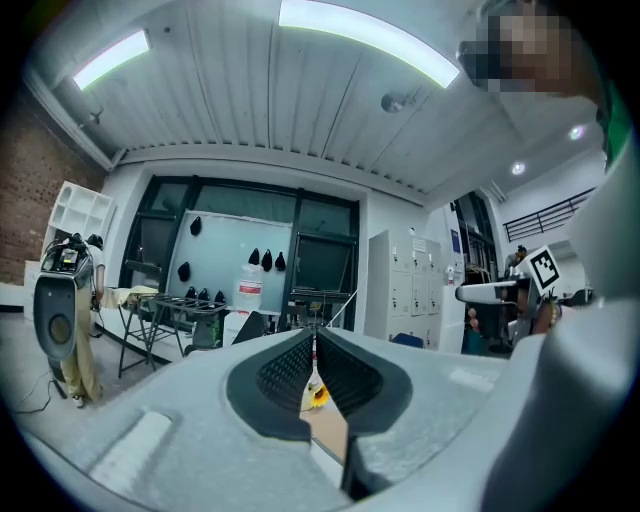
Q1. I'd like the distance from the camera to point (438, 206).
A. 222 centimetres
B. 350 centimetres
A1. A

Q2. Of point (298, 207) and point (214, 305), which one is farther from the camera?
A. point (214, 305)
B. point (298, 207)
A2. B

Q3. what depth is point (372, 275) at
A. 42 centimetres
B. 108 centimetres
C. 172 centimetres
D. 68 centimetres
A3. C

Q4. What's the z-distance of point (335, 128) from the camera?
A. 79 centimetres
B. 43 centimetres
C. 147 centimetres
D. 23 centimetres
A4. C

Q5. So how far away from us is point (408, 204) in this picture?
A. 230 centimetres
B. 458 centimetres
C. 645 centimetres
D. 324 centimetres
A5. A

